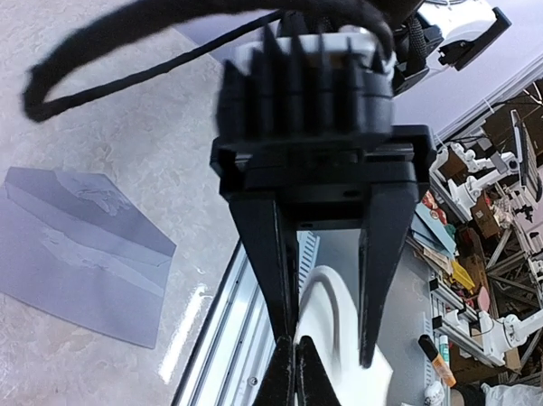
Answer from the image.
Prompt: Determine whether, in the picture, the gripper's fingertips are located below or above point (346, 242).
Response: Below.

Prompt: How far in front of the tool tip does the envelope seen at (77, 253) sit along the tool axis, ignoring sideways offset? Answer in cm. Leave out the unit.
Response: 15.8

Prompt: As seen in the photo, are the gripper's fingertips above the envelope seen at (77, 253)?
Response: No.

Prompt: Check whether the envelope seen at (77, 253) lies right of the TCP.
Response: No.

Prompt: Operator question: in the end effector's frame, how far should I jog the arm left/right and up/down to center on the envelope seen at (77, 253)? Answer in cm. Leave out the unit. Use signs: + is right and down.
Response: [-22.1, 9.3]

